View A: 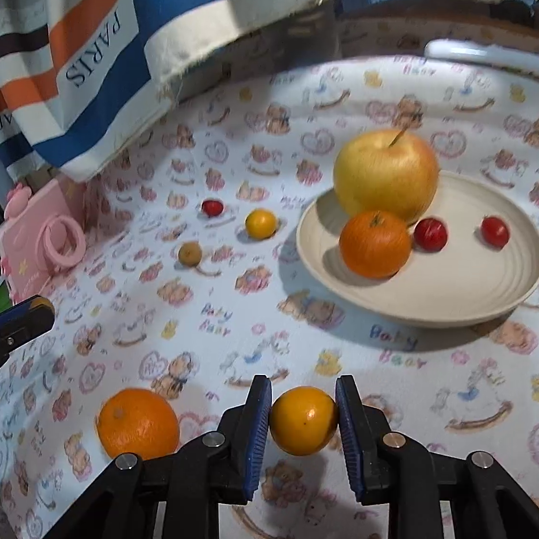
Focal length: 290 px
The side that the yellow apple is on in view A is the right.
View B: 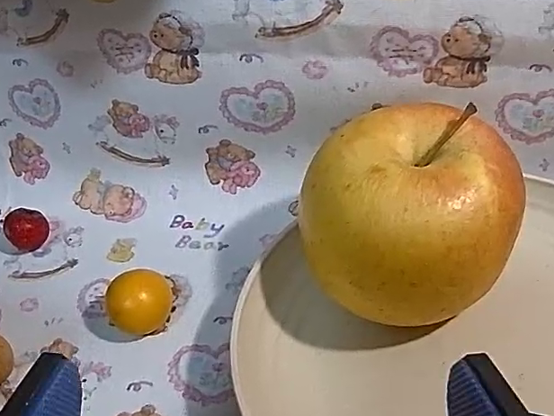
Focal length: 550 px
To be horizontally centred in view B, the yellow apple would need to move left.
